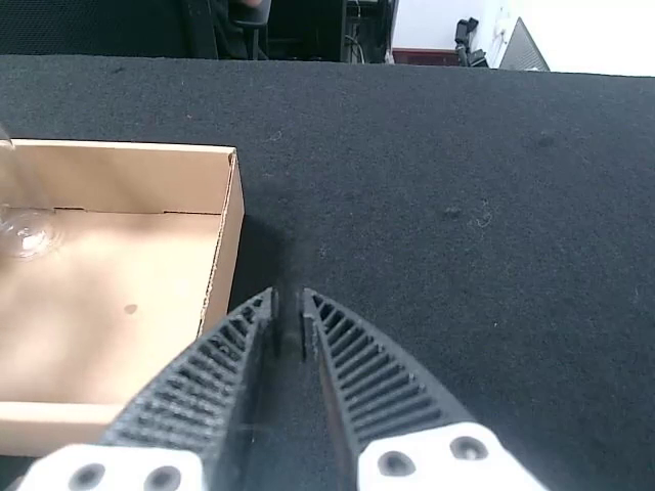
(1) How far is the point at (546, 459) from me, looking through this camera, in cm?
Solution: 20.3 centimetres
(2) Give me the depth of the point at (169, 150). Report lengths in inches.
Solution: 9.7 inches
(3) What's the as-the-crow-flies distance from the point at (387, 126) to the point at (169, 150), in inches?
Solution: 6.4 inches
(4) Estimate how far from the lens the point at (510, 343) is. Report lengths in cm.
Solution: 23.5 centimetres
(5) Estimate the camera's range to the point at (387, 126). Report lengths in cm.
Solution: 33.8 centimetres
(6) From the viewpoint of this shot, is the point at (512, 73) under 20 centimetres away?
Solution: no
